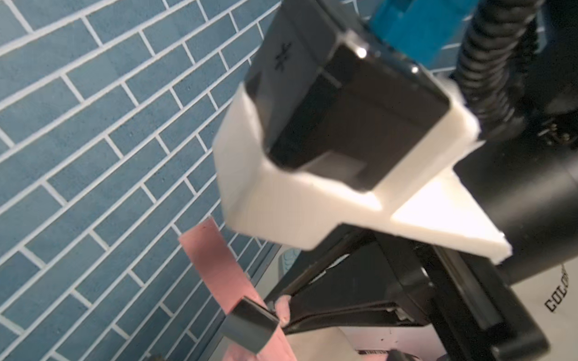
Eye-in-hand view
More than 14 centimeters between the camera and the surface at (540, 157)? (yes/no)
no

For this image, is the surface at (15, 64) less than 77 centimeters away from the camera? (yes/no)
yes

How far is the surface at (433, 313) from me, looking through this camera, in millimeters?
The depth is 109 millimeters.

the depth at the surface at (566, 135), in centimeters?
About 10.0 centimeters.

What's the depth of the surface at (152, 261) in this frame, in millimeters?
Somewhere near 485 millimeters.

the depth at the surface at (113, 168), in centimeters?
The depth is 43.0 centimeters.

